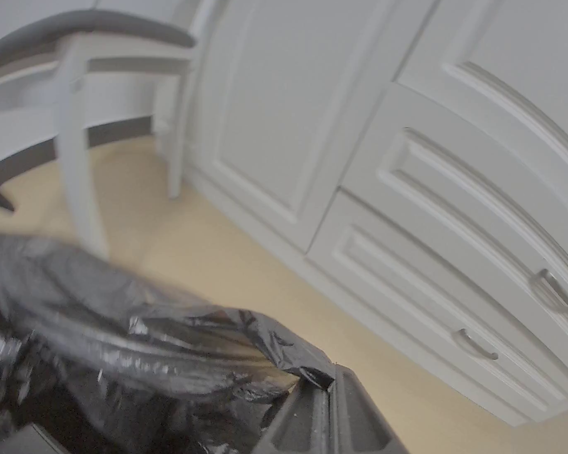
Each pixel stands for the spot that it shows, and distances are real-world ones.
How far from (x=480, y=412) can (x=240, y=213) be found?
33.27 inches

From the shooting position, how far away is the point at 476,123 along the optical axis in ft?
0.665

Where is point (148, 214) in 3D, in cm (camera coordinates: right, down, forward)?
(-37.5, -4.3, 56.3)

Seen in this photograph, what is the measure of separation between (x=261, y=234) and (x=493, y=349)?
1.934 feet

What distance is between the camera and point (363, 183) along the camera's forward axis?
1.089ft

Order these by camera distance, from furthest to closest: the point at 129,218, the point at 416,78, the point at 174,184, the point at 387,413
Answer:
the point at 174,184 > the point at 129,218 > the point at 387,413 > the point at 416,78

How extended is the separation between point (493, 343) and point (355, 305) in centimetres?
30.4

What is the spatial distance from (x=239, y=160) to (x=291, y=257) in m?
0.264

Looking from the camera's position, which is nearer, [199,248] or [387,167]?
[387,167]

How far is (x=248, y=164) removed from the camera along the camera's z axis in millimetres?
500

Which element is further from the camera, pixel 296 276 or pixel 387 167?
pixel 296 276

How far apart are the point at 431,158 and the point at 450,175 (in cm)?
3.6

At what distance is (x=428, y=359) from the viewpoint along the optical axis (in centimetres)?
35.9

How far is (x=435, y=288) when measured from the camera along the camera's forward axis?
0.305 meters

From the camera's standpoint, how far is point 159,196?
0.633 meters

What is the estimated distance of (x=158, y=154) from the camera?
2.704 ft

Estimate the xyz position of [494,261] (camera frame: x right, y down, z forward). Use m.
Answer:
(0.306, 0.042, 0.221)

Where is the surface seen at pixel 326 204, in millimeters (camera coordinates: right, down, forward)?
(79, -44, 399)

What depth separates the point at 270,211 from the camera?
501 mm

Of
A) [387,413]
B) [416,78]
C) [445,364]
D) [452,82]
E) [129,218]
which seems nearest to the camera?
[452,82]

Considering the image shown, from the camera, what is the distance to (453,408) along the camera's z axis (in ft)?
0.959

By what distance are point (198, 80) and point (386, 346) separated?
2.716 ft

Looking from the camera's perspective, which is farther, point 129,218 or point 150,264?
point 129,218
